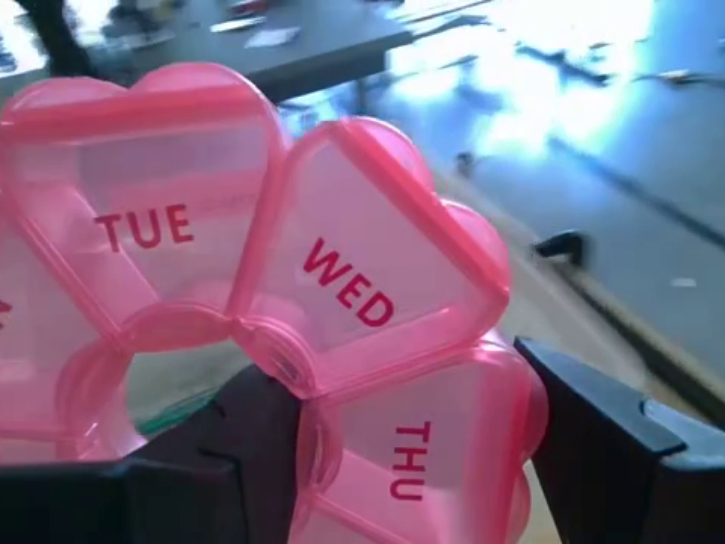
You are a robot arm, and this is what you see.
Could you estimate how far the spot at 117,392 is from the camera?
About 0.3 feet.
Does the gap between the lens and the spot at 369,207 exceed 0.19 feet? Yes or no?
yes
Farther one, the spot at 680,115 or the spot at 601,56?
That's the spot at 601,56.
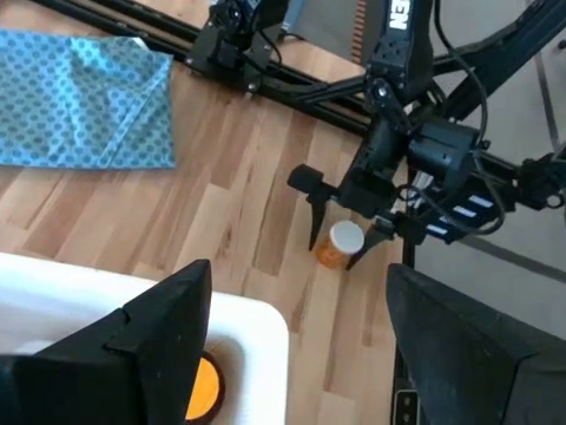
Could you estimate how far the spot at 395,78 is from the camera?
About 1.4 feet.
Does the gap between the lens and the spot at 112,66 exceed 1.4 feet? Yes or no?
yes
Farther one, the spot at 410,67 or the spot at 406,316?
That's the spot at 410,67.
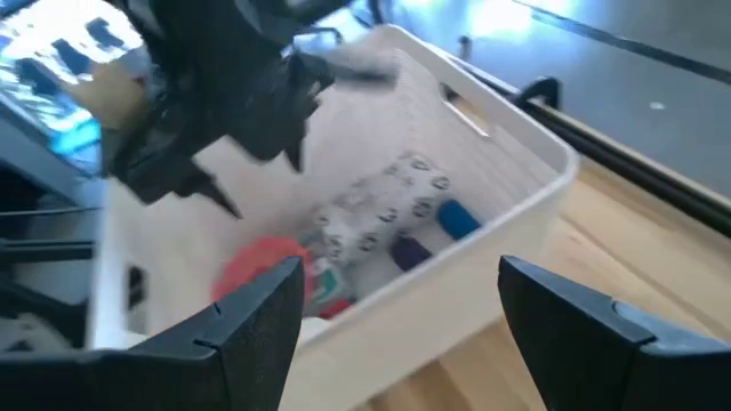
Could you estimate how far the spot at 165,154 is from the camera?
About 0.8 feet.
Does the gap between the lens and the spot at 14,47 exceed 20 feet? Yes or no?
no
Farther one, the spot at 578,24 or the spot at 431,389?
That's the spot at 578,24.
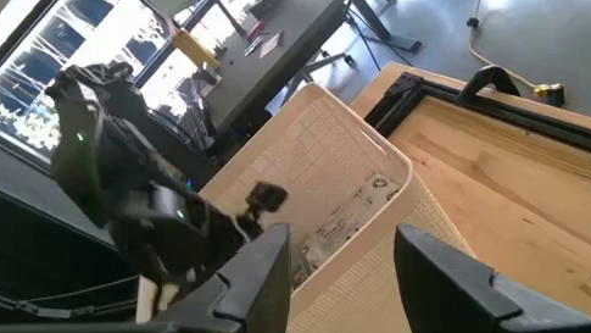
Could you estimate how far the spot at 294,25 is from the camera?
About 3.3 feet.
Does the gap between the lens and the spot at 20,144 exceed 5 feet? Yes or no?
yes
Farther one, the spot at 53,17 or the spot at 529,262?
That's the spot at 53,17.
